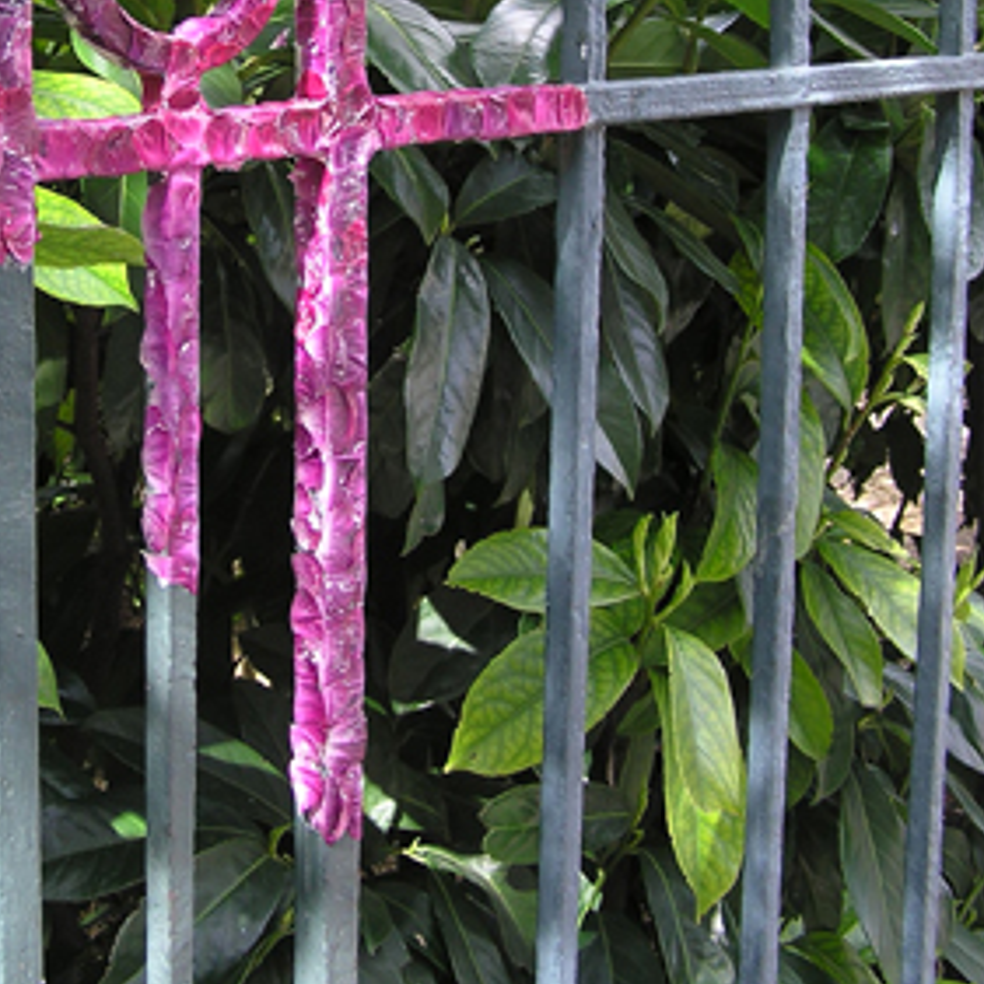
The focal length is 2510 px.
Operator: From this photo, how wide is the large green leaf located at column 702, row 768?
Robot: Best guess: 39 mm.
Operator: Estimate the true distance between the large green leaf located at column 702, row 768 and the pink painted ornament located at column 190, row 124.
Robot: 473 mm or so.
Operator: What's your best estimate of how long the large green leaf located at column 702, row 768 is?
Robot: close to 138 mm
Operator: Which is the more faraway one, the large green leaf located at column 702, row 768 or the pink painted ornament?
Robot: The large green leaf, I'd say.
